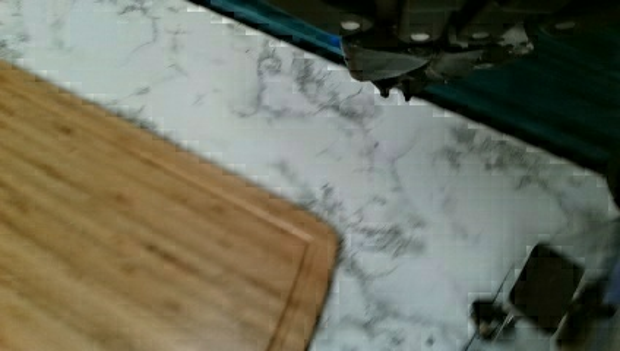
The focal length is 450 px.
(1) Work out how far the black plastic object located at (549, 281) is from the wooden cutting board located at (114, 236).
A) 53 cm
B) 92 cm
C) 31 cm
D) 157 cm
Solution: C)
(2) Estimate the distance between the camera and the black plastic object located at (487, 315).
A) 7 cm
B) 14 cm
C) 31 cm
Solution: C)
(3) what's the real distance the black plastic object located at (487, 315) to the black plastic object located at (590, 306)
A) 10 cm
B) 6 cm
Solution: A)
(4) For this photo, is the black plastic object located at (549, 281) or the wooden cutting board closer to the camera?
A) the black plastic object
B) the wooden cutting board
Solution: A)
